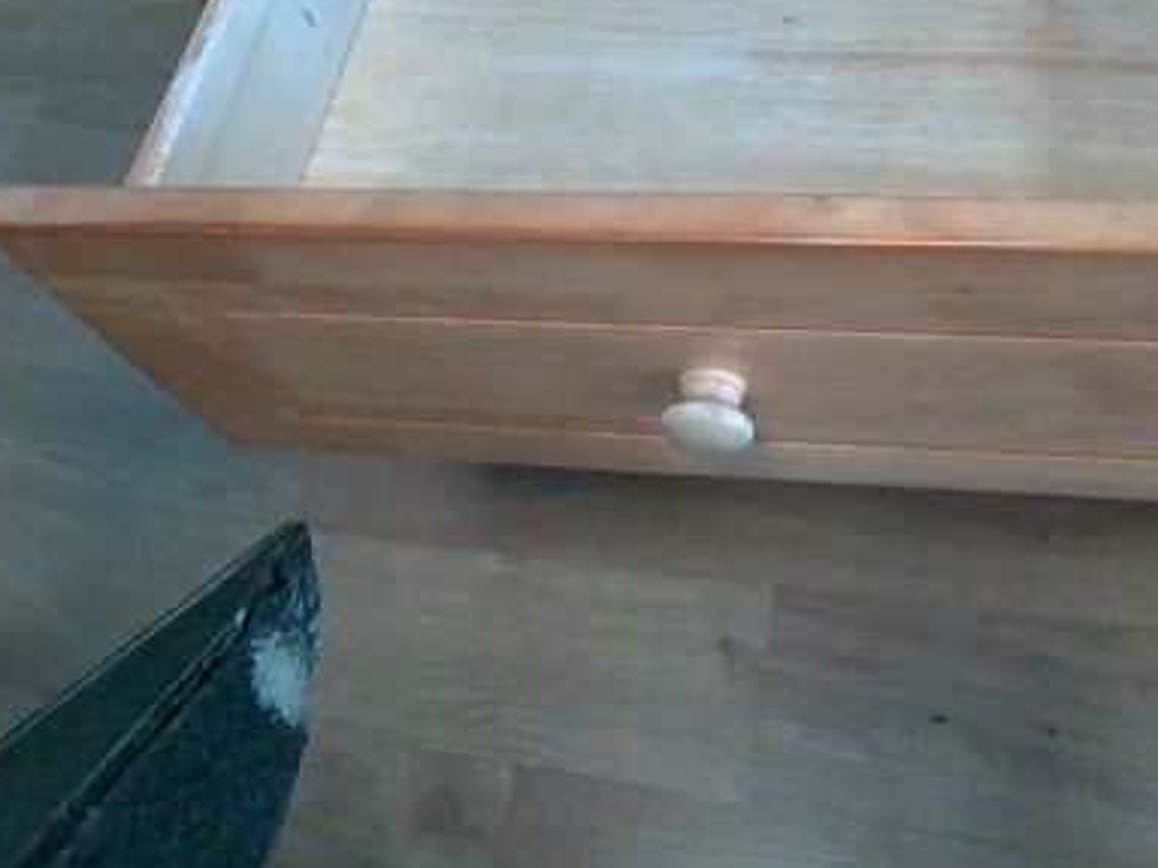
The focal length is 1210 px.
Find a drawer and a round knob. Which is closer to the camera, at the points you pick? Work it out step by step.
Drawer: at (938, 104), depth: about 41.1 cm
Round knob: at (709, 421), depth: about 31.4 cm
Depths: 31.4 < 41.1
Closer: round knob
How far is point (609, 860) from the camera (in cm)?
58.0
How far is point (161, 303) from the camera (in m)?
0.329
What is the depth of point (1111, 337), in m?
0.283
